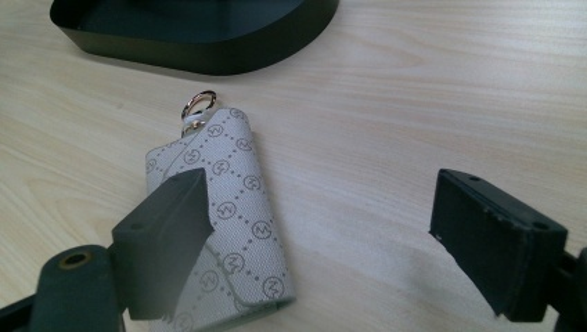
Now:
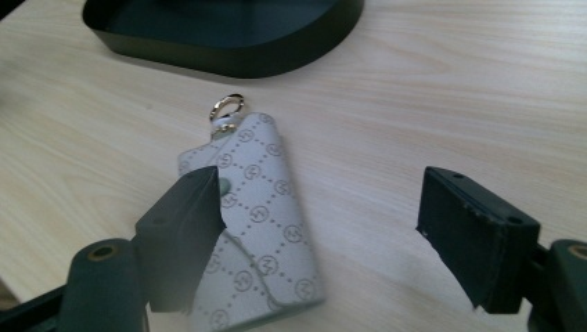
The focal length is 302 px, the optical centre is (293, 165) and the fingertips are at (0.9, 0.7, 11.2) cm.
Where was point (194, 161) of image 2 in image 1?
[162, 158]
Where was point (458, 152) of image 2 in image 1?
[432, 144]
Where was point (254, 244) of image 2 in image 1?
[219, 241]
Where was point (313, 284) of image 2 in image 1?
[282, 281]
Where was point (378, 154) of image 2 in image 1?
[352, 147]
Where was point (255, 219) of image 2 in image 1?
[222, 215]
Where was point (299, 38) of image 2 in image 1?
[273, 32]
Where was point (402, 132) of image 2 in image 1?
[376, 125]
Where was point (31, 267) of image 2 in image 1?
out of view
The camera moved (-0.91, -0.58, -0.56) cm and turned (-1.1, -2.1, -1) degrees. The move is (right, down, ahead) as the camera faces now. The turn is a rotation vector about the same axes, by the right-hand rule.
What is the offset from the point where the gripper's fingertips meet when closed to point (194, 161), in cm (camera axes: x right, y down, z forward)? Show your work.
Match in image 1: (162, 158)
Lens distortion: small
Corrected for the turn = (162, 158) rotated by (1.1, 2.1, 1) degrees = (175, 150)
Disparity in x = 175 − 194 = -19 px
Pixels from centre = 175 − 293 = -118 px
Depth = (focal length × move right − pixels from centre × move ahead) ÷ disparity = (302 × (-0.91) − (-118) × (-0.56)) ÷ (-19) = (-274.82 − 66.08) ÷ (-19) = -340.9 ÷ (-19) = 17.9 cm
Right of the camera = (x − centre x) × depth ÷ focal length = (194 − 293) × 17.9 ÷ 302 = -5.9 cm
Down from the camera = (y − centre y) × depth ÷ focal length = (161 − 165) × 17.9 ÷ 302 = -0.2 cm
Offset = (right, down, depth) − fingertips = (-5.9, -0.2, 17.9) − (0.9, 0.7, 11.2) = (-6.8, -0.9, 6.7) cm
Between the fingers? no
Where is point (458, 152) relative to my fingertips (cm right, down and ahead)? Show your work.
Match in image 1: (432, 144)
Lens distortion: small
Corrected for the turn = (432, 144) rotated by (1.1, 2.1, 1) degrees = (446, 140)
Disparity in x = 446 − 458 = -12 px
Pixels from centre = 446 − 293 = 153 px
Depth = (focal length × move right − pixels from centre × move ahead) ÷ disparity = (302 × (-0.91) − 153 × (-0.56)) ÷ (-12) = (-274.82 − (-85.68)) ÷ (-12) = -189.14 ÷ (-12) = 15.8 cm
Right of the camera = (x − centre x) × depth ÷ focal length = (458 − 293) × 15.8 ÷ 302 = 8.6 cm
Down from the camera = (y − centre y) × depth ÷ focal length = (152 − 165) × 15.8 ÷ 302 = -0.7 cm
Offset = (right, down, depth) − fingertips = (8.6, -0.7, 15.8) − (0.9, 0.7, 11.2) = (7.7, -1.4, 4.6) cm
Between the fingers? no
